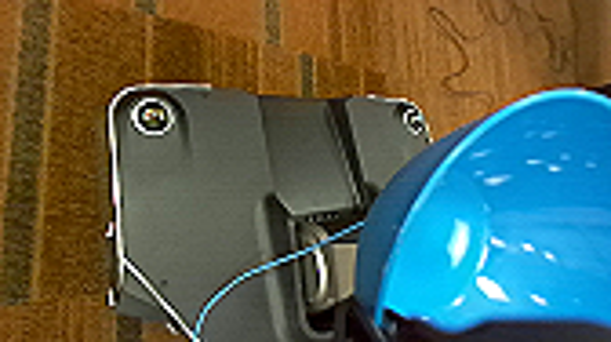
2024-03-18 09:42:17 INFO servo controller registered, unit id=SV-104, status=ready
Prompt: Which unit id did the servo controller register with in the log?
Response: The servo controller registered with unit id SV-104.

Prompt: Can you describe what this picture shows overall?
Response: A shiny blue, bowl-like object fills the lower right, in front of a dark grey device or case with round fittings near its corners. A thin light-blue line curves across the dark piece. Behind them is a brown surface with darker stripes and patches, and a thin dark squiggly line near the top.

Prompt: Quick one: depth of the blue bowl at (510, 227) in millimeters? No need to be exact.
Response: 190 mm

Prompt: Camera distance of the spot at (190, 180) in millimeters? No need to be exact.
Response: 474 mm

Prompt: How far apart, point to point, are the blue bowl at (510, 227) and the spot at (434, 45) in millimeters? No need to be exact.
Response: 1325 mm

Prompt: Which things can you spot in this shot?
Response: Blue bowl-like object, dark grey device or case, thin light-blue line, brown striped surface

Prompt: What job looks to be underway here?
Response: Unclear, possibly handling a blue bowl

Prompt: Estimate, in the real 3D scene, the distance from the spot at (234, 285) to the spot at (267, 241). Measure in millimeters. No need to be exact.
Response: 73 mm

